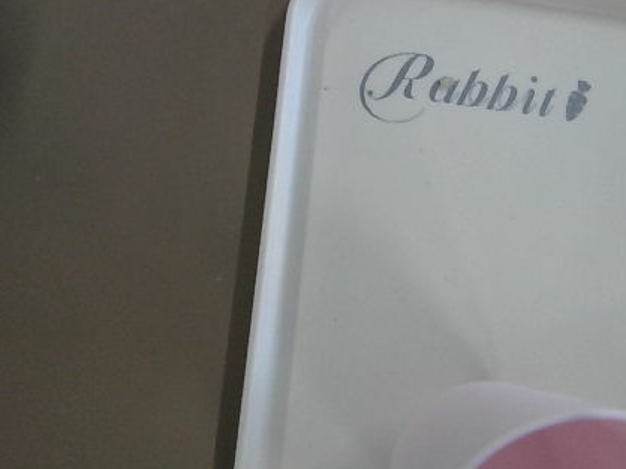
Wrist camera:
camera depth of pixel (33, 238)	23.3 cm
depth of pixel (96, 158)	23.8 cm
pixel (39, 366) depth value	22.9 cm
